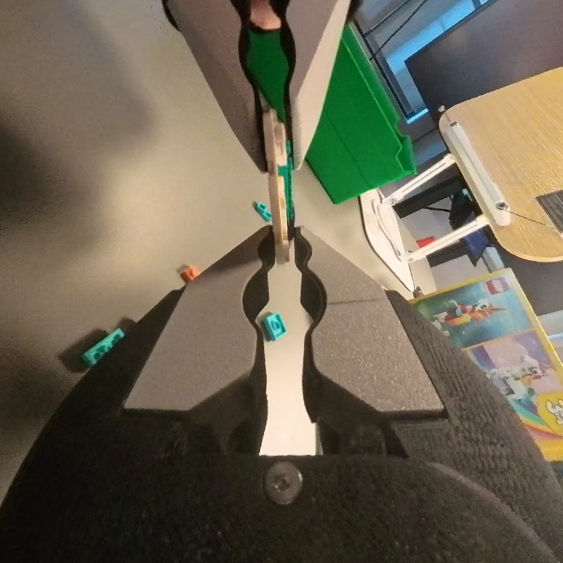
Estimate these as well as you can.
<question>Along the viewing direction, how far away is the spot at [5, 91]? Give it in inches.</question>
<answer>~5.3in</answer>
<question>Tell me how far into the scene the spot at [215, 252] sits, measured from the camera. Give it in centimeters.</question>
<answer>~20.4cm</answer>
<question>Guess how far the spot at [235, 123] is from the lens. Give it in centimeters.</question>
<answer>~11.6cm</answer>
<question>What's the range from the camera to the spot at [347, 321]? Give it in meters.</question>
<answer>~0.086m</answer>
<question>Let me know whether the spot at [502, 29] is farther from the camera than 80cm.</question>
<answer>yes</answer>
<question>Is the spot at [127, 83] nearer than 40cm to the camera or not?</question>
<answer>yes</answer>
